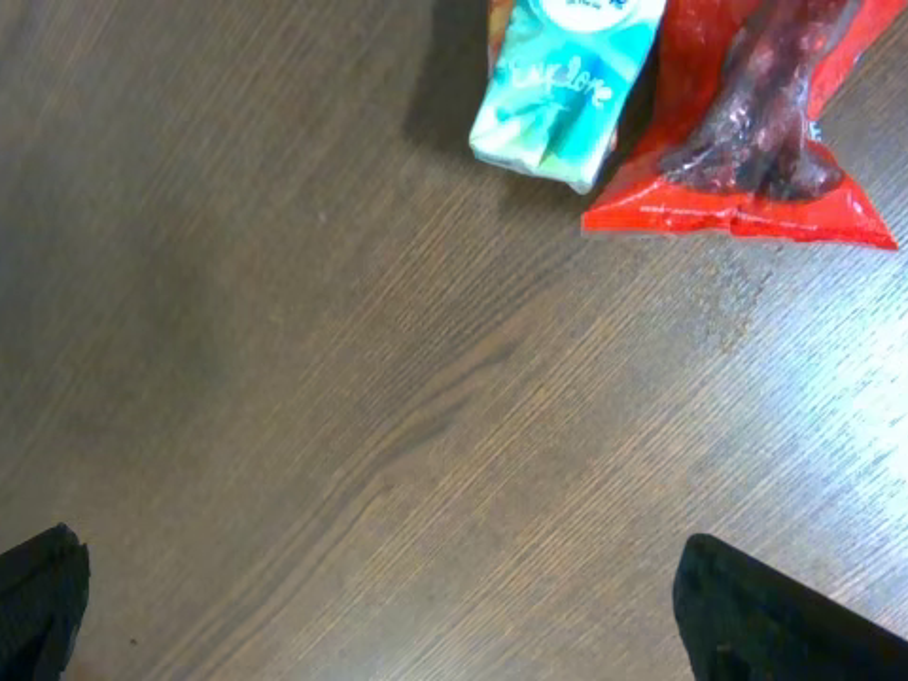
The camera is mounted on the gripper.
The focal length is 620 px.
<question>What is the projected distance from the fingertips to the red pkt along the approach direction, in centimeters? Just the number.</question>
<answer>15.9</answer>
<question>how far is the teal carton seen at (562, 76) off the gripper centerline, left or right, in centimeters? Just the number. Count left as positive.</question>
<answer>-6.9</answer>
<question>Give me the side offset to the red pkt, measured from the fingertips. In centimeters, please. Just the number. Count left as positive.</question>
<answer>-13.5</answer>
